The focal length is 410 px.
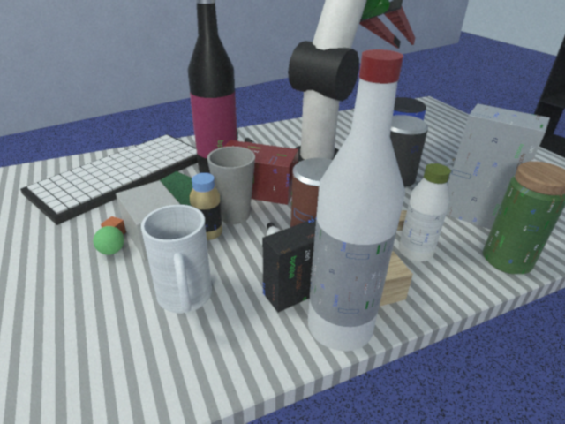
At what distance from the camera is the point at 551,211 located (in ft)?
1.592

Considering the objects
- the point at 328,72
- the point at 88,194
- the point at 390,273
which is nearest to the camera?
the point at 390,273

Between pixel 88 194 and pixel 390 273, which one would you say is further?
pixel 88 194

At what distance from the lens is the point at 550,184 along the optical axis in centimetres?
47.0

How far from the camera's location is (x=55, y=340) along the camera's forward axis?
0.446 metres

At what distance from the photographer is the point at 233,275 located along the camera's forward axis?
1.763 feet

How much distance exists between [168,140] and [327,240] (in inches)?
22.13

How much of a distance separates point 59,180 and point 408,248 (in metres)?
0.581

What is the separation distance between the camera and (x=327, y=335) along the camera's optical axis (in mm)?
438

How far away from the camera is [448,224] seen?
0.640 m

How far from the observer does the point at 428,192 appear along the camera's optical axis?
0.515 m

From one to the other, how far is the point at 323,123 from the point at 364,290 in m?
0.367

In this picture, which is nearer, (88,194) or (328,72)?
(328,72)

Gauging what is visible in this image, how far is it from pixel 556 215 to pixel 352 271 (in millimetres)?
290

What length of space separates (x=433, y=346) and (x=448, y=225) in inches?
34.97

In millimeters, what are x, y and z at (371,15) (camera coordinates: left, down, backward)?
(-179, -397, -826)

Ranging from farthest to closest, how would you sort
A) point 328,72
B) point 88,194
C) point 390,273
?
point 88,194, point 328,72, point 390,273

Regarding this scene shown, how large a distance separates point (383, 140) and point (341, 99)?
348 millimetres

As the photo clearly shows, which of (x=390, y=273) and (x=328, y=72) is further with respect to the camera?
(x=328, y=72)

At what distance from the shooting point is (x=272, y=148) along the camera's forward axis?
0.683m

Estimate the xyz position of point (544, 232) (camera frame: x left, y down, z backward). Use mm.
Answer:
(-319, 25, -504)

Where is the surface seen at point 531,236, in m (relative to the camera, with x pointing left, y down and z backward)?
(-0.306, 0.030, -0.507)

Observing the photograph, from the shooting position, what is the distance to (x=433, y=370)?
1.301m
